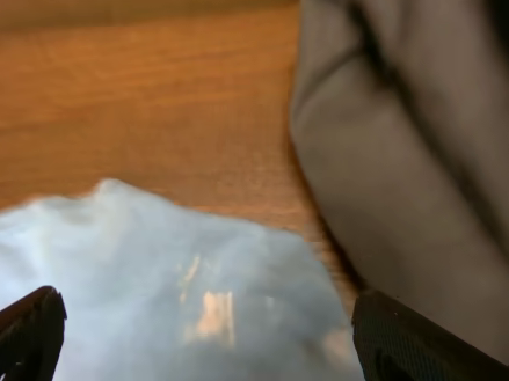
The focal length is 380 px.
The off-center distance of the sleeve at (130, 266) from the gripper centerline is 1.5 in to the left.
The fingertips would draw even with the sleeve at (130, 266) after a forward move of 3.0 in.
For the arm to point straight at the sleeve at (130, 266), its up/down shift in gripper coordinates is 1.9 in down.
